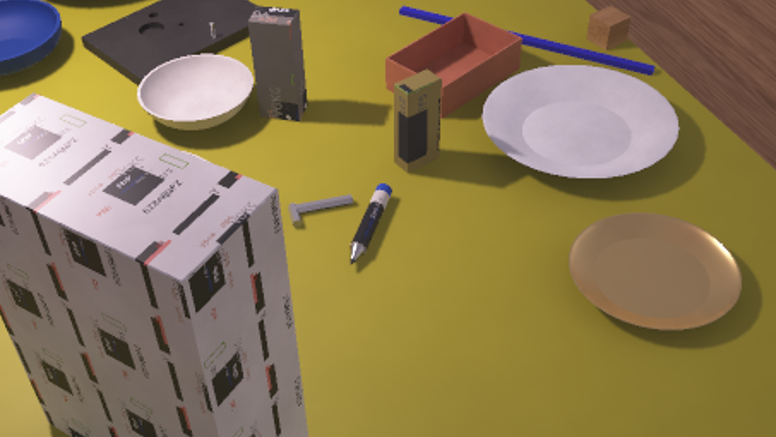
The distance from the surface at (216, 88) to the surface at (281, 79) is 103 mm.
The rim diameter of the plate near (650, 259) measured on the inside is 130 mm.
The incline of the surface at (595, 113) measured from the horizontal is 1 degree.
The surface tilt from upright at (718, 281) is 67 degrees.
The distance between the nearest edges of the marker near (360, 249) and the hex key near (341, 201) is 17 mm.
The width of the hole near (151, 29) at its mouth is 30 mm.
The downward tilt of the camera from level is 42 degrees.
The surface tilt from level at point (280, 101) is 90 degrees.
